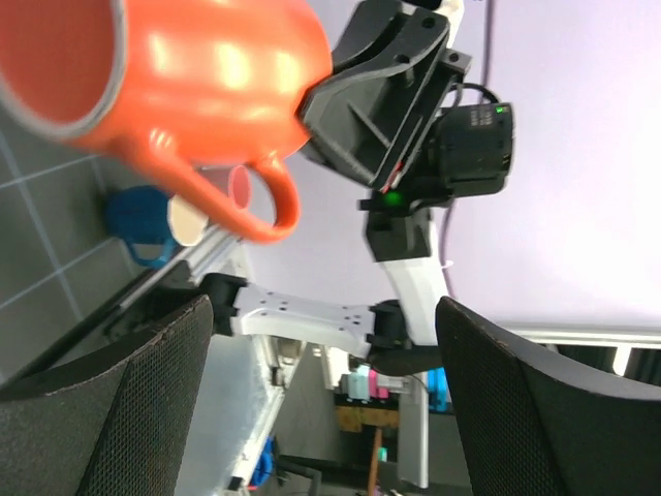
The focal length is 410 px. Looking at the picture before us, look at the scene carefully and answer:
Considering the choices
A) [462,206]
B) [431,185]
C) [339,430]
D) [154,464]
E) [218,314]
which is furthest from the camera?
[339,430]

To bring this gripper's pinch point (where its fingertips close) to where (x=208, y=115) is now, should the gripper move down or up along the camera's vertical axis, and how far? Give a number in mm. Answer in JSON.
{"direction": "up", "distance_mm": 61}

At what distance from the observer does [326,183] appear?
0.804 meters

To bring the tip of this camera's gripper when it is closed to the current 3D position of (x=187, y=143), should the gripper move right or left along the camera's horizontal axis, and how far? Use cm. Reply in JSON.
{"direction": "left", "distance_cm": 4.3}

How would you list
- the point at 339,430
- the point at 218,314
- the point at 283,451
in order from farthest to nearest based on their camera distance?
1. the point at 339,430
2. the point at 283,451
3. the point at 218,314

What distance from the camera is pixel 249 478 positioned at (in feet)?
2.952

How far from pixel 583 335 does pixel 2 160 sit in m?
0.968

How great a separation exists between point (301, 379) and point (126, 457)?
3543 millimetres

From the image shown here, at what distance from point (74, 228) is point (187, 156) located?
1.447 feet

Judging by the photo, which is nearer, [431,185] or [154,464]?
[154,464]

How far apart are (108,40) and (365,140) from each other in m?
0.137

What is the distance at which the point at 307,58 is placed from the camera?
0.515 feet

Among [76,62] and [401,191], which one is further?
[401,191]

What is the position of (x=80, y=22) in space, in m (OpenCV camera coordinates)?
(-0.065, -0.059, 0.103)

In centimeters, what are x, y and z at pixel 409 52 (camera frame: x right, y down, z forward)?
(4.0, -10.2, 20.8)

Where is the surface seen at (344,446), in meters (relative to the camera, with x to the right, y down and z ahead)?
(0.159, 2.426, 4.980)

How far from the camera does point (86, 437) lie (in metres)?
0.071

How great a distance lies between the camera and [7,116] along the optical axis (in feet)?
1.347

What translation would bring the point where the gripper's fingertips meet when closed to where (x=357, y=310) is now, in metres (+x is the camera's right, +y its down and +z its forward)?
(0.041, 0.068, 0.432)

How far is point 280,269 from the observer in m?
0.930

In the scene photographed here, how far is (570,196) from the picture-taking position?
2.328 feet

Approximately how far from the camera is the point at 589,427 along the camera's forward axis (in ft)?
0.204

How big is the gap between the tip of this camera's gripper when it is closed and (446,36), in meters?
0.168

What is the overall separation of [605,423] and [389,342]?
493 millimetres

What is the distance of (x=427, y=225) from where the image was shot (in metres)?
0.389

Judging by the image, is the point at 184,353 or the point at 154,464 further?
the point at 184,353

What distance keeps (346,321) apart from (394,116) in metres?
0.383
